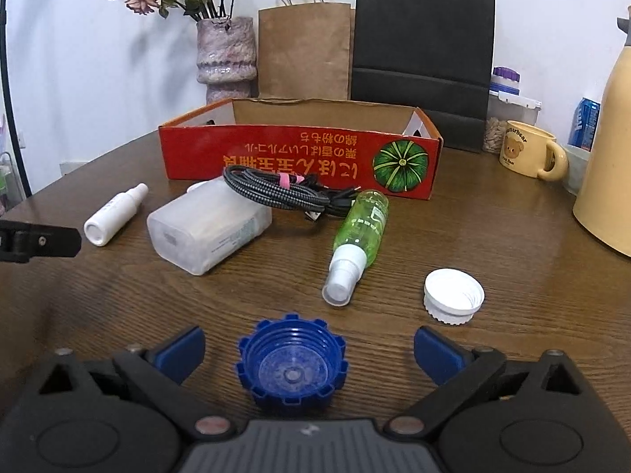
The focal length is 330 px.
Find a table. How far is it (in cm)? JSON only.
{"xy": [532, 329], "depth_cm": 18.8}
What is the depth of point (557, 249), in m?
0.273
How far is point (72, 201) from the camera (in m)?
0.350
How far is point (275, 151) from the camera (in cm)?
34.6
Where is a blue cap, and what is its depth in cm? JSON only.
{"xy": [292, 367], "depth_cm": 13.5}
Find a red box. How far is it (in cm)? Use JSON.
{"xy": [301, 160], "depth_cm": 34.7}
